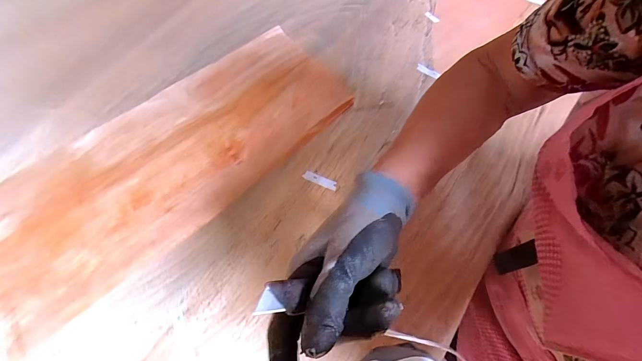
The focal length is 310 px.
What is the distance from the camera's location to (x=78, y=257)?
40.5 cm

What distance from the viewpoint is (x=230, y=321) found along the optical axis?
0.38 meters

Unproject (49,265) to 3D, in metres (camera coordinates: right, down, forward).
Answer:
(-0.355, 0.111, 0.400)

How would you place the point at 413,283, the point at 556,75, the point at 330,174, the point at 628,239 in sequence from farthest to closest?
1. the point at 330,174
2. the point at 413,283
3. the point at 556,75
4. the point at 628,239

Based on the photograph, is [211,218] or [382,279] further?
[211,218]

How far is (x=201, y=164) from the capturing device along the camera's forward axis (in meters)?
0.46

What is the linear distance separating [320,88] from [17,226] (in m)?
0.48

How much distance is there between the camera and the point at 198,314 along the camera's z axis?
14.84 inches

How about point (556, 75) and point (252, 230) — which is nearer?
point (556, 75)

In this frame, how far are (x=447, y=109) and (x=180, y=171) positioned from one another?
37.4cm

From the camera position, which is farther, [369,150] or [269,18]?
[269,18]

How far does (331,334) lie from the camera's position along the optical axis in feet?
0.60

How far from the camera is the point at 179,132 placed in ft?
1.60

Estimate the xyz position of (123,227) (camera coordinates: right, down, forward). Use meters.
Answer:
(-0.272, 0.065, 0.421)

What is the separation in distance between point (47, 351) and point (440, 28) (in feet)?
2.52

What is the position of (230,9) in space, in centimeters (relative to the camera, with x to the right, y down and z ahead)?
(-17.7, -33.4, 59.8)

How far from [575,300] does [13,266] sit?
0.61 metres

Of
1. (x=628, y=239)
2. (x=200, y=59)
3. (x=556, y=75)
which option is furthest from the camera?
(x=200, y=59)

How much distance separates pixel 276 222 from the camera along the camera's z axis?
42.3cm

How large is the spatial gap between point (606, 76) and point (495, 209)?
0.27m

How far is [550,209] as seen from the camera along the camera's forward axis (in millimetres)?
265

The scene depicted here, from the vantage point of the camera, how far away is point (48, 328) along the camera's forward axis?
1.216 feet

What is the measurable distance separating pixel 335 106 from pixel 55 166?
1.424 ft
